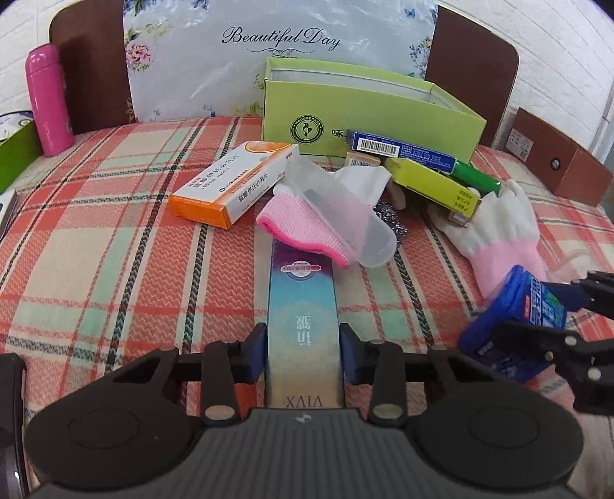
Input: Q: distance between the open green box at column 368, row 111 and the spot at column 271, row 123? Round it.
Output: Around 4 inches.
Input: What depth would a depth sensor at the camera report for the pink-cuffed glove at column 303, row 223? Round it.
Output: The pink-cuffed glove at column 303, row 223 sits about 7 inches away.
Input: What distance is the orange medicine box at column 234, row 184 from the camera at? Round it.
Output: 9 inches, roughly.
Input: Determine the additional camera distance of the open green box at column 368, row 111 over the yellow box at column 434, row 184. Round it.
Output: That's about 3 inches.
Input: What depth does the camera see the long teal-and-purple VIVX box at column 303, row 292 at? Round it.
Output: 6 inches, roughly.
